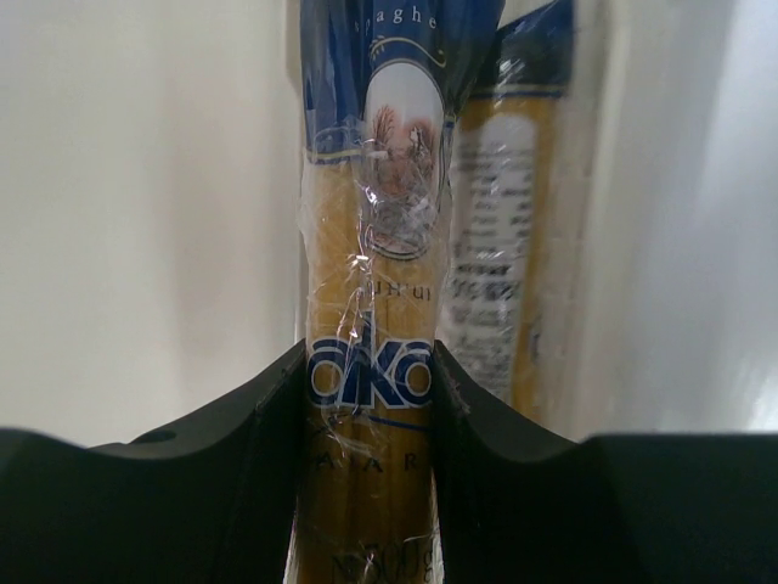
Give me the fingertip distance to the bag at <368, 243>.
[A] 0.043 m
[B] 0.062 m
A
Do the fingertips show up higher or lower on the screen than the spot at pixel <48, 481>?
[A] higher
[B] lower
A
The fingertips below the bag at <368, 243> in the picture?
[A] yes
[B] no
A
